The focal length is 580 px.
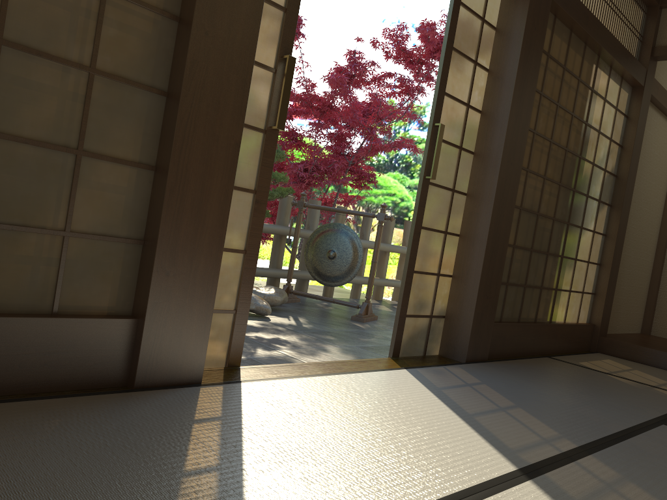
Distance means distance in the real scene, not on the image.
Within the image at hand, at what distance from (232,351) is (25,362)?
0.86 metres

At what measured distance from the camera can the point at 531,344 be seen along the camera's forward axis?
13.2ft

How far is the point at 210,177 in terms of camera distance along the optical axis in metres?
1.98

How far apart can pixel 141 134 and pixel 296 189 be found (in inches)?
214

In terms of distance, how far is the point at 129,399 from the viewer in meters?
1.77

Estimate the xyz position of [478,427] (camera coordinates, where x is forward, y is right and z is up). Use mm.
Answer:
(2101, 527, -646)

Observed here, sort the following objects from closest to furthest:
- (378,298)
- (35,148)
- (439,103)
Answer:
(35,148) < (439,103) < (378,298)

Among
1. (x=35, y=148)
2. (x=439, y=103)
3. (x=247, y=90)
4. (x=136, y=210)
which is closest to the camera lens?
(x=35, y=148)

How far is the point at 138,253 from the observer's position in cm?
194

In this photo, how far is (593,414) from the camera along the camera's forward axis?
2597mm

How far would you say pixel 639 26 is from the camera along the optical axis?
186 inches

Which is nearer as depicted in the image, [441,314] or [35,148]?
[35,148]

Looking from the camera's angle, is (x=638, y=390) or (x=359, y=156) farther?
(x=359, y=156)

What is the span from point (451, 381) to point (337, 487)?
148 centimetres

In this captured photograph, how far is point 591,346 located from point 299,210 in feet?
9.20

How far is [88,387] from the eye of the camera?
183 centimetres

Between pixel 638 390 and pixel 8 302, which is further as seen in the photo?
pixel 638 390

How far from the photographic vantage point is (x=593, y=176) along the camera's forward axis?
4.50m

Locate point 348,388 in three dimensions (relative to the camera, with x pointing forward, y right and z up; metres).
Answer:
(2.32, 0.06, -0.56)

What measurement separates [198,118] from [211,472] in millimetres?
1123

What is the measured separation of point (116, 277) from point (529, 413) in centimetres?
173

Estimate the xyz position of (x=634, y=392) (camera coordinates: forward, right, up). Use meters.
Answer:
(3.27, 1.70, -0.81)

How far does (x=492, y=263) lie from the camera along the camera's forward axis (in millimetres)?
3406
